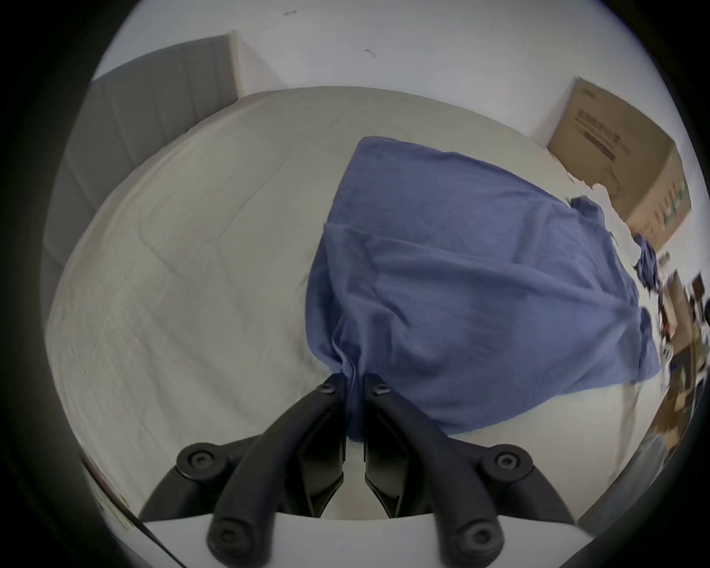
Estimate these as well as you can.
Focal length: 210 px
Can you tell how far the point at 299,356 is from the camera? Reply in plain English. About 125 mm.
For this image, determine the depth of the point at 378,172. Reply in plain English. 227 mm.
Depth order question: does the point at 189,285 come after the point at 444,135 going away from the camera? no
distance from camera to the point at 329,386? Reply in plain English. The point at 329,386 sits about 91 mm away.
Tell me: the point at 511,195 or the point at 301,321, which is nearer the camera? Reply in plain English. Closer: the point at 301,321
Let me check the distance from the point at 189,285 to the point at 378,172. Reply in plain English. Close to 231 mm.
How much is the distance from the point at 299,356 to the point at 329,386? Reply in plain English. About 41 mm, straight-line.
